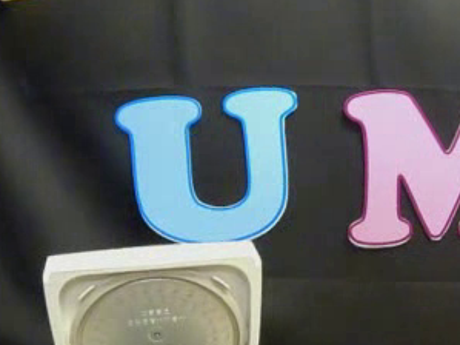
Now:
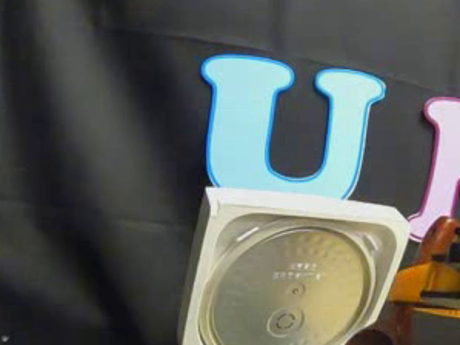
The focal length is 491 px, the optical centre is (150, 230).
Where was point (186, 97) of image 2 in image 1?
[111, 148]
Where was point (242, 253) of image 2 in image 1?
[87, 309]
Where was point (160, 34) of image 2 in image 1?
[75, 93]
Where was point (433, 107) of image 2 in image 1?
[353, 104]
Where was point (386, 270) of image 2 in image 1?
[249, 303]
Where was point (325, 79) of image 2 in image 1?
[233, 102]
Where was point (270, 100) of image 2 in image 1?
[183, 136]
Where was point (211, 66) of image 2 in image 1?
[123, 115]
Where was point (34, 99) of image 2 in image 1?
out of view
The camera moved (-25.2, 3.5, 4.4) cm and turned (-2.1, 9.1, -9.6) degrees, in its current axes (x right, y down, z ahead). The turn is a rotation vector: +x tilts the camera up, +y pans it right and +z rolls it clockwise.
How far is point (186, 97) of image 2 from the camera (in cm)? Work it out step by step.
In image 1: (111, 148)
Lens distortion: too large to triangulate
Estimated depth ~ 83.5 cm
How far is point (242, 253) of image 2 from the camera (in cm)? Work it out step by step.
In image 1: (87, 309)
Lens distortion: too large to triangulate
Estimated depth ~ 46.9 cm
